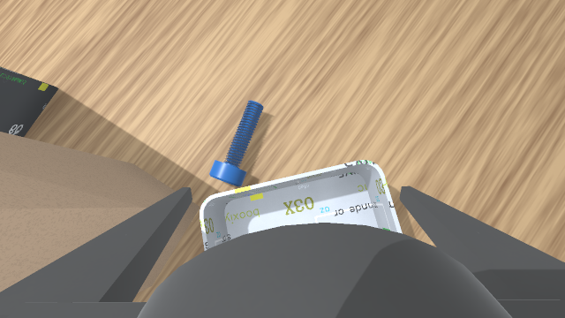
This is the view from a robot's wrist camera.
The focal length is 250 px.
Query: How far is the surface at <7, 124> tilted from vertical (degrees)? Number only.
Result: 31
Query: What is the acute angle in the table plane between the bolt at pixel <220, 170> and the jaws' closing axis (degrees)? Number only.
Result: 69
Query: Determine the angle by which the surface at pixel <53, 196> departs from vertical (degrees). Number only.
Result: 0
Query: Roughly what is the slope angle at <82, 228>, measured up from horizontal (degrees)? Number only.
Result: 90
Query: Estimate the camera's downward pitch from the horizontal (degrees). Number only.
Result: 78
